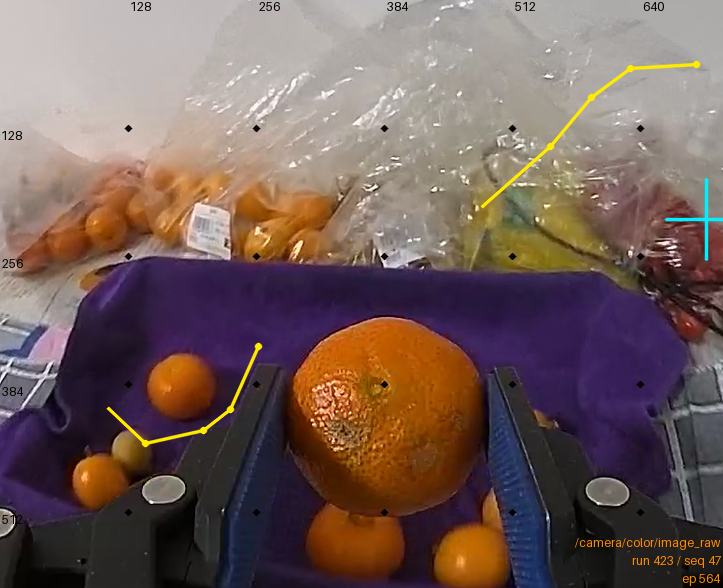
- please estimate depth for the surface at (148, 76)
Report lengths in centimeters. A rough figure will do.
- 47 cm
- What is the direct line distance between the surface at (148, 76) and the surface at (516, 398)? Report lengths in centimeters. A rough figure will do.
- 48 cm
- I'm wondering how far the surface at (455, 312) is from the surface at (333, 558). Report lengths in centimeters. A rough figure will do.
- 18 cm
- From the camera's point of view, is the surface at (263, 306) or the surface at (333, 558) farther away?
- The surface at (263, 306)
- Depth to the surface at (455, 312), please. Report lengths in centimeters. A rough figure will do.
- 36 cm
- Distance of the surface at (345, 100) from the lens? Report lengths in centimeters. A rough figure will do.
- 41 cm
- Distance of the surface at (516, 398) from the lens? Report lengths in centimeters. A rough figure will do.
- 10 cm
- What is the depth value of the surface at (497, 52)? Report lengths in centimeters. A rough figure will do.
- 38 cm
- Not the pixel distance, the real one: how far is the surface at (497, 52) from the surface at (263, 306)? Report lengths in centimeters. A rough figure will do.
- 24 cm
